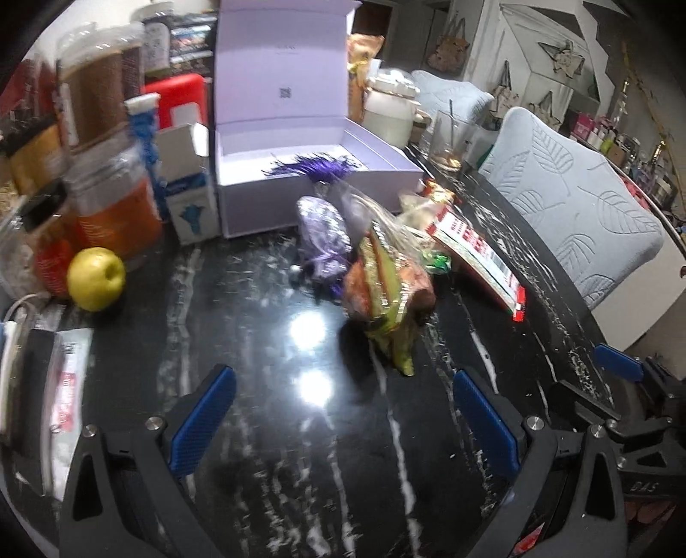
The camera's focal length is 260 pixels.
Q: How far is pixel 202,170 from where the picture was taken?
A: About 180 millimetres
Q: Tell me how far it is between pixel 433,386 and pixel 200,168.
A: About 250 millimetres
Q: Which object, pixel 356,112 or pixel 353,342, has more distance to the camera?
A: Pixel 356,112
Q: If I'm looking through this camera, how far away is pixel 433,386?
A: About 174 millimetres
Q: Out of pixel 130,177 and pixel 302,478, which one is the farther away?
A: Pixel 130,177
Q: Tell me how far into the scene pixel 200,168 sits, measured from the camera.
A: About 178 millimetres
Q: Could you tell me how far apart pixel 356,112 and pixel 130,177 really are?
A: About 394 millimetres
